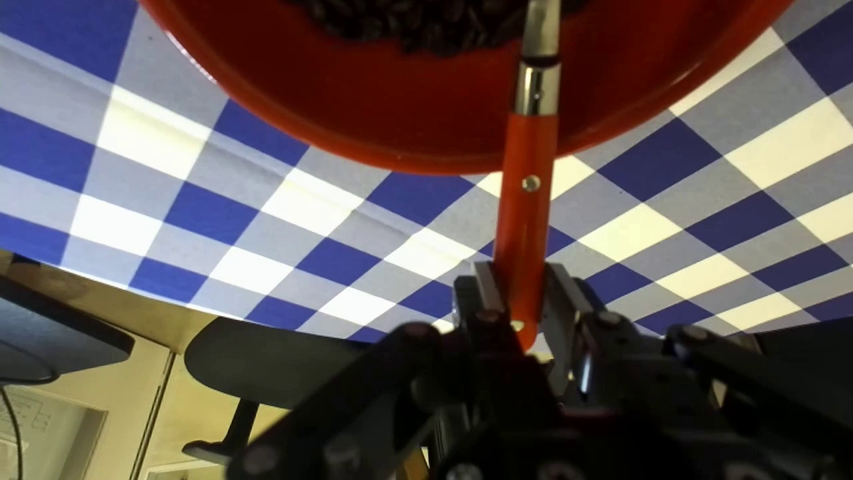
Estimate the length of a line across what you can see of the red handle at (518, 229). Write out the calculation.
True size ≈ 1.6 cm
Opposite edges: (497, 228), (546, 232)
Size in the image = √((546 − 497)² + (232 − 228)²) = 49 px
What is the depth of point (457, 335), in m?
0.125
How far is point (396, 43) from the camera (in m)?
0.166
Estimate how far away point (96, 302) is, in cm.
204.3
